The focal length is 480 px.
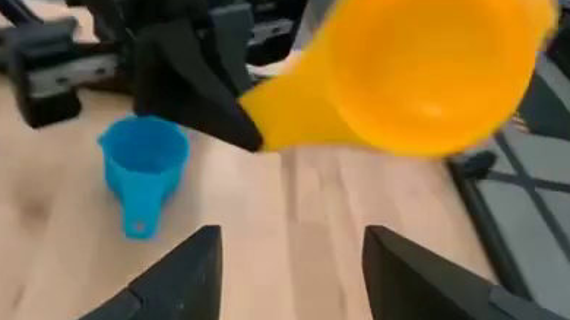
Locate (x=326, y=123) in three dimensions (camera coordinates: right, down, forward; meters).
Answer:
(0.018, -0.016, 0.212)

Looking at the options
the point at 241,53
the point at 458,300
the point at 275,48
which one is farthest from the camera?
the point at 275,48

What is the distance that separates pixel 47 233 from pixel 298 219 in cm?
25.5

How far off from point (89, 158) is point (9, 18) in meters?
0.179

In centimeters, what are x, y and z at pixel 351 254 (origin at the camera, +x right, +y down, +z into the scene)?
(7.0, 10.2, 50.6)

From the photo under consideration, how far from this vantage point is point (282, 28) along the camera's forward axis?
1.036ft

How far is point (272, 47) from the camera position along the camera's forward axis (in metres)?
0.329

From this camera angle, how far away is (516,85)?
183 mm

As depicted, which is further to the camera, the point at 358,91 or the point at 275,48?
the point at 275,48

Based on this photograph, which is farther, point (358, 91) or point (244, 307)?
point (244, 307)

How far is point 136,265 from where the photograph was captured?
1.388 ft

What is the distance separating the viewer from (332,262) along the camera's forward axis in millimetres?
493

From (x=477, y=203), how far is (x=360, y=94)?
0.469 meters

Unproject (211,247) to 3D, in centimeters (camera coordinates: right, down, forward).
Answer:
(-1.5, 1.7, 9.2)

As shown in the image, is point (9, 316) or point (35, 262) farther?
point (35, 262)

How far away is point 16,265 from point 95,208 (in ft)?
0.294

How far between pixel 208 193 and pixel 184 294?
0.445 meters

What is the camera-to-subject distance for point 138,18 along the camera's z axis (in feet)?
0.843

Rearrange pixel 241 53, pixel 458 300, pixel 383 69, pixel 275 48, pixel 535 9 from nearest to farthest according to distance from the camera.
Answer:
pixel 458 300, pixel 535 9, pixel 383 69, pixel 241 53, pixel 275 48

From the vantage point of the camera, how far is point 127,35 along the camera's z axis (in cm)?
26.0

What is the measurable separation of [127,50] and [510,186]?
7.289 feet

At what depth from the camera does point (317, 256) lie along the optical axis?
1.613ft

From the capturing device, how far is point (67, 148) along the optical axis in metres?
0.497
